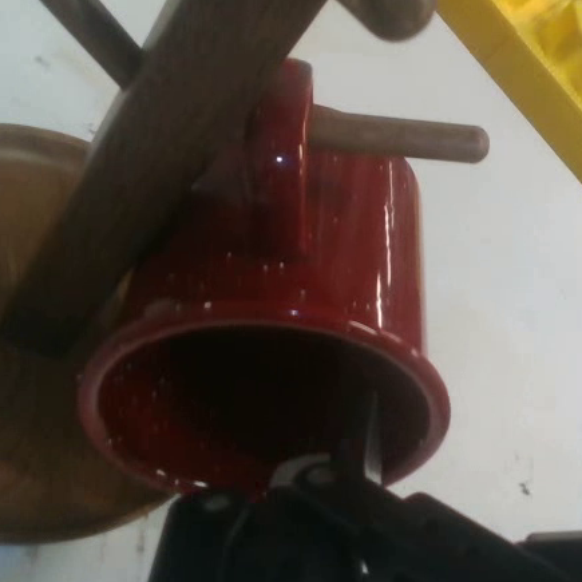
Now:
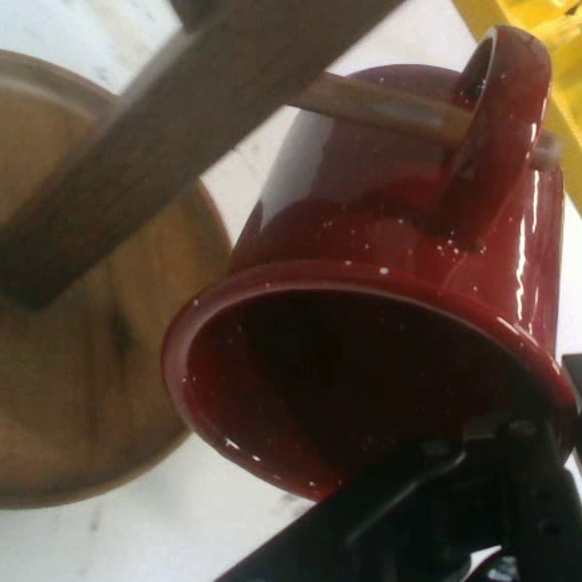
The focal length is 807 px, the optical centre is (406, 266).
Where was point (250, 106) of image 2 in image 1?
[194, 144]
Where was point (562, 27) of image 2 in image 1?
[551, 1]
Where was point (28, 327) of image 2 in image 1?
[50, 373]
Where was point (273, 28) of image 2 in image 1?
[196, 73]
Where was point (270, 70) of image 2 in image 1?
[203, 110]
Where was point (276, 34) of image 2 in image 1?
[199, 77]
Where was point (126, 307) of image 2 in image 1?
hidden
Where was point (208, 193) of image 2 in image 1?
hidden
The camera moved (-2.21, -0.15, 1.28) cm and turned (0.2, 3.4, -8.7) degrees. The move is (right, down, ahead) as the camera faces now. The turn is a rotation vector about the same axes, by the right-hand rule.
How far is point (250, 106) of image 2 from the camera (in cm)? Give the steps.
In image 1: (194, 144)
Lens distortion: small
With the camera's turn undone = (194, 144) rotated by (-0.2, -3.4, 8.7) degrees = (163, 110)
Disparity in x = 163 - 250 = -87 px
Pixels from centre = 163 - 406 = -243 px
Depth = (focal length * move right - pixels from centre * move ahead) / disparity = (807 * (-2.21) - (-243) * 1.28) / (-87) = (-1783.47 - (-311.04)) / (-87) = -1472.43 / (-87) = 16.9 cm
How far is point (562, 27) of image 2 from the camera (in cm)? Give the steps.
In image 1: (551, 1)
Lens distortion: small
With the camera's turn undone = (551, 1) rotated by (-0.2, -3.4, 8.7) degrees = (540, 28)
Disparity in x = 540 - 562 = -22 px
Pixels from centre = 540 - 406 = 134 px
Depth = (focal length * move right - pixels from centre * move ahead) / disparity = (807 * (-2.21) - 134 * 1.28) / (-22) = (-1783.47 - 171.52) / (-22) = -1954.99 / (-22) = 88.9 cm
